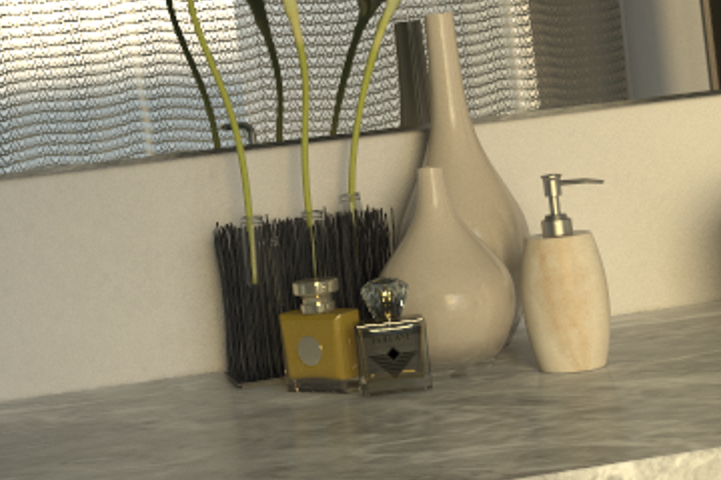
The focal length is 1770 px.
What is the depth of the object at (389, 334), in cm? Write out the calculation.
Opposite edges: (385, 277), (395, 390)
Actual size ≈ 9.1 cm
Size in pixels = √((395 − 385)² + (390 − 277)²) = 113 px
Distance = focal length × actual size ÷ size in pixels = 1770 × 9.1 ÷ 113 = 142.5 cm
